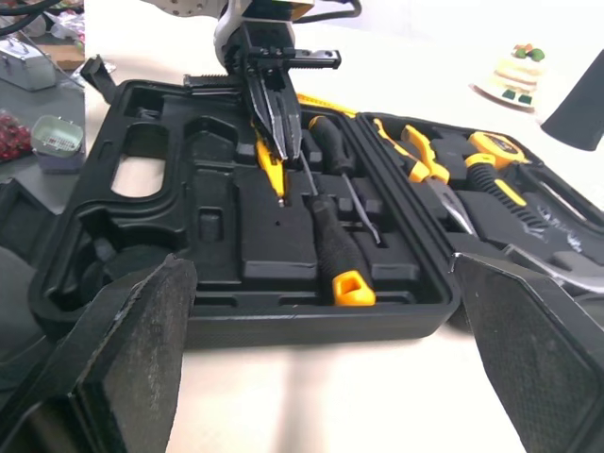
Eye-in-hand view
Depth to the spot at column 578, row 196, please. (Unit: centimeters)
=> About 33.3 centimeters
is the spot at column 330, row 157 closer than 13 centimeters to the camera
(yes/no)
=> No
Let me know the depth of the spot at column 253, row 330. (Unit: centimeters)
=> About 16.8 centimeters
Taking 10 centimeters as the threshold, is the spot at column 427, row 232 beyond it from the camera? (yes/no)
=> Yes
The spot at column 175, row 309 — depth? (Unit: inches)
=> About 3.3 inches
